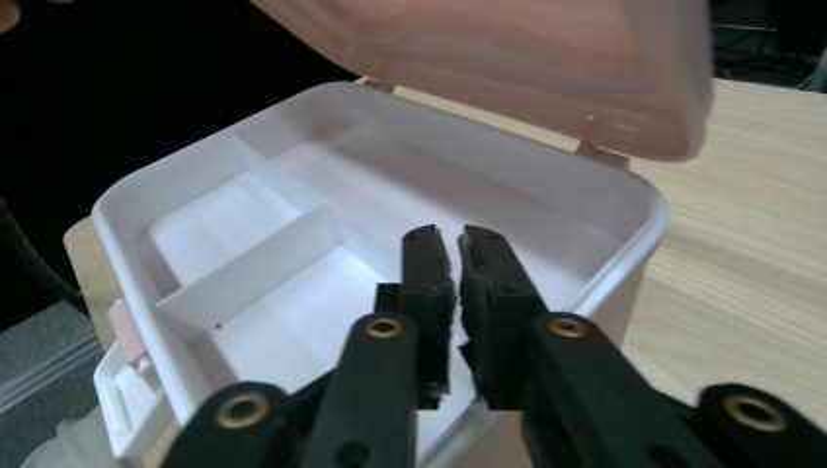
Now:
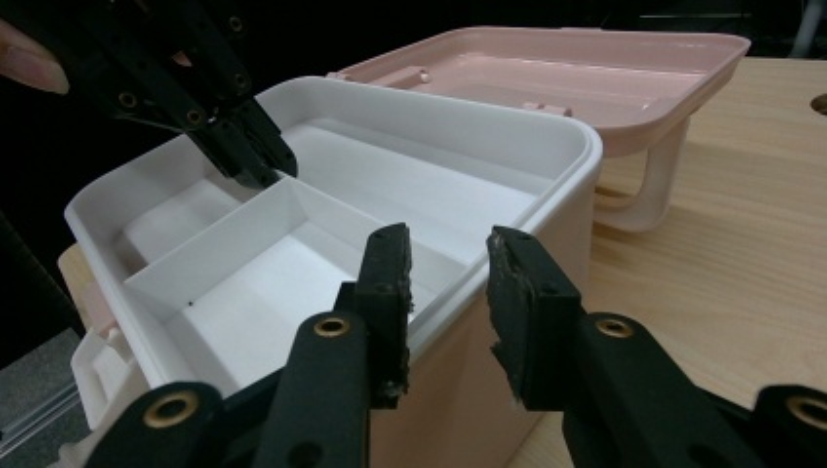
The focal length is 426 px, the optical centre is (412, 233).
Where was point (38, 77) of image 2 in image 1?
moved
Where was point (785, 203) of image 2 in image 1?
[798, 247]
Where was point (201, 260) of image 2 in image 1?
[219, 272]
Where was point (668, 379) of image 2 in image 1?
on the gripper
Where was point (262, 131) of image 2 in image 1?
moved
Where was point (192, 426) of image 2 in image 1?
on the gripper
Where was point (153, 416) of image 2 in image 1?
on the gripper
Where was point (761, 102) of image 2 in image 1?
[783, 137]
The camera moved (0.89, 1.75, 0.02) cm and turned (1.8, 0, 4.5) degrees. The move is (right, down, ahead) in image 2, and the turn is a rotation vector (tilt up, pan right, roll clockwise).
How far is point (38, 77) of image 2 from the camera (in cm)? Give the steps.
Same point in image 1: it moved, so can't triangulate
Depth by eye ≈ 14.1 cm
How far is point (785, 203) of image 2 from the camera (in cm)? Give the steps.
Same point in image 1: (798, 247)
Lens distortion: small
With the camera's turn undone = (798, 247) rotated by (-1.8, 0, -4.5) degrees = (799, 230)
Shift in y = 230 − 203 = 27 px
Pixels from centre = 230 − 233 = -3 px
Depth = (focal length × move down − pixels from centre × move ahead) / shift = (426 × 1.75 − (-3) × 0.02) / 27 = (745.5 − (-0.06)) / 27 = 745.56 / 27 = 27.6 cm
